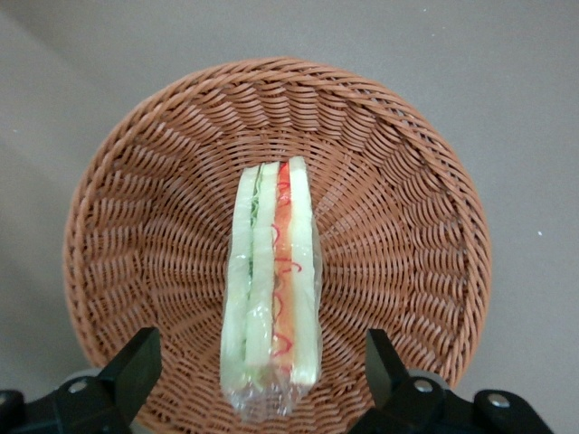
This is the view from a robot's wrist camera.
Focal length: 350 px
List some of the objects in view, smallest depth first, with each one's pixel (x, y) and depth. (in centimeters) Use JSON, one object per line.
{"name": "wrapped sandwich", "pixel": [270, 345], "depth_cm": 17.0}
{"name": "brown wicker basket", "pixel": [402, 223], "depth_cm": 27.4}

